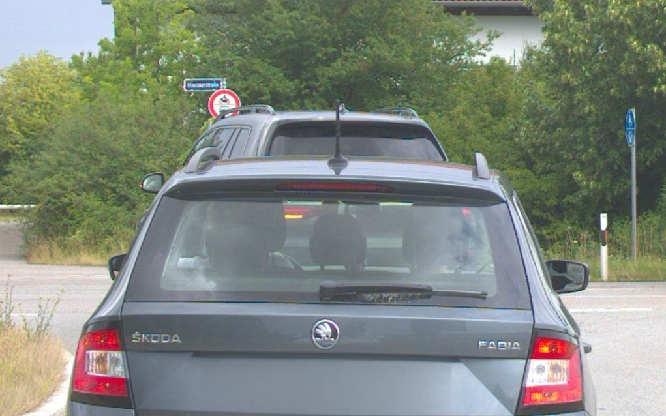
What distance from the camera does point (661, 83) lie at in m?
41.3

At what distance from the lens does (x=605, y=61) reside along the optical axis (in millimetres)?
40963

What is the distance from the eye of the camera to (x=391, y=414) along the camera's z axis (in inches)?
244

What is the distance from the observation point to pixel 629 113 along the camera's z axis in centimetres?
4155

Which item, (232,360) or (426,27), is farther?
(426,27)

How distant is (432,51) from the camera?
47604 millimetres

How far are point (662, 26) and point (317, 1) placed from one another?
10.4 m

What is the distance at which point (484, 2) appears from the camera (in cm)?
5777

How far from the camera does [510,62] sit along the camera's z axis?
48830mm

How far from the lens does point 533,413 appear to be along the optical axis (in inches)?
248

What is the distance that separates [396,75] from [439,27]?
1.53 metres

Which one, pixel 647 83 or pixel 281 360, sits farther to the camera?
pixel 647 83

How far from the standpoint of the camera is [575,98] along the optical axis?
145 feet

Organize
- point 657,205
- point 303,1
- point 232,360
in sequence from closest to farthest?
point 232,360
point 657,205
point 303,1

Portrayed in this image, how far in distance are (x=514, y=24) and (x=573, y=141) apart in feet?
53.9

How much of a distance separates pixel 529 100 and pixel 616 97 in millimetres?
6911

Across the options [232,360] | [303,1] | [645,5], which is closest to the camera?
[232,360]

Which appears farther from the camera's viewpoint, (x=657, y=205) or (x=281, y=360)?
(x=657, y=205)

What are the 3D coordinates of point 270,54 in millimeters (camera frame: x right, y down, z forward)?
(-1354, -3315, 48499)

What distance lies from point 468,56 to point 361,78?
280cm

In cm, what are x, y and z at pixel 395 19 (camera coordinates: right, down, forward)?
(135, -401, 4786)

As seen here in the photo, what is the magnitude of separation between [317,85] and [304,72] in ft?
2.44

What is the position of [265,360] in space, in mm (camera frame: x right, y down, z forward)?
(-187, 419, 6191)
